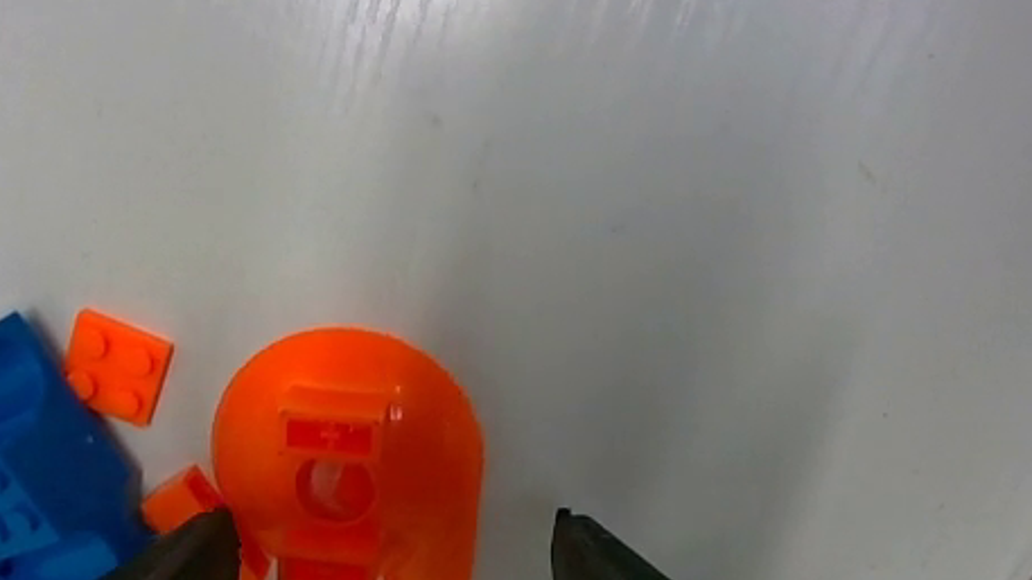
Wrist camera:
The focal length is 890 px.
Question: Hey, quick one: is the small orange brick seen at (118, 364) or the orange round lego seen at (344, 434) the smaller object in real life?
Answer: small orange brick

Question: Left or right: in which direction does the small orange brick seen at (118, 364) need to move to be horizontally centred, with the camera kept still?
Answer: right

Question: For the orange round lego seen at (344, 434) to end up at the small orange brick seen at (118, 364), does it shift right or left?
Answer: left

